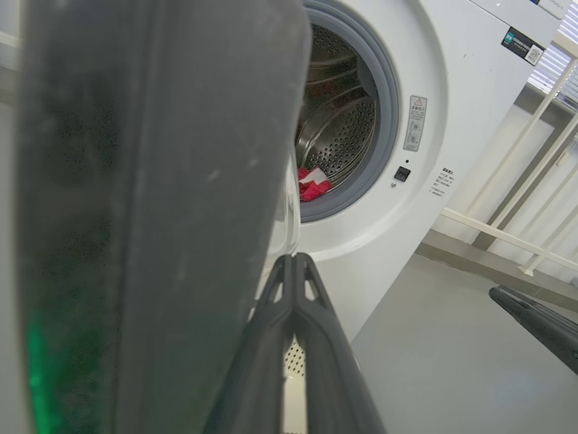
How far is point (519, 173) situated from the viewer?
115.6 cm

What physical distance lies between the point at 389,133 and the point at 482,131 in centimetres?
13.4

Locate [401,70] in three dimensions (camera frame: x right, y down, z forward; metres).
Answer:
(0.154, -0.201, 0.390)

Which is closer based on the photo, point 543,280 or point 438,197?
point 438,197

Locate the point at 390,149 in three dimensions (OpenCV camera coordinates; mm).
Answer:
(156, -103, 444)

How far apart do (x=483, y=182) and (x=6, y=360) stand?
150.9 cm

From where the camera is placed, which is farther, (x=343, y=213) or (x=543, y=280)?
(x=543, y=280)

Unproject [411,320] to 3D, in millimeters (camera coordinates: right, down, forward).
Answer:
(366, 310, 871)

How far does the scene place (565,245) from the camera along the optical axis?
1.225 meters

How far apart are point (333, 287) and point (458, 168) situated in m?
0.296

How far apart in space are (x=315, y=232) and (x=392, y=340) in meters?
0.450

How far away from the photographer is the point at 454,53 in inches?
14.37

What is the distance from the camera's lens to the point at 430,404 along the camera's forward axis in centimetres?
64.0

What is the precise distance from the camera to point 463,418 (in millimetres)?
639

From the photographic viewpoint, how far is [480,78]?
38.0cm

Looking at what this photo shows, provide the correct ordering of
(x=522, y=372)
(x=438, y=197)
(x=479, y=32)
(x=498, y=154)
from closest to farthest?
(x=479, y=32) → (x=438, y=197) → (x=522, y=372) → (x=498, y=154)

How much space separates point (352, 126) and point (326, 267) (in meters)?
0.381

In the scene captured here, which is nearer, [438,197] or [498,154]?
[438,197]

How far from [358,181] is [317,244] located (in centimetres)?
13.5

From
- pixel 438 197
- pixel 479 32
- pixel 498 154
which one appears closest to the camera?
pixel 479 32

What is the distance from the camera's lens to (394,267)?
530 mm

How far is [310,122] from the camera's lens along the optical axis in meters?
0.698

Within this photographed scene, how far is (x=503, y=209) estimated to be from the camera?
4.021 feet
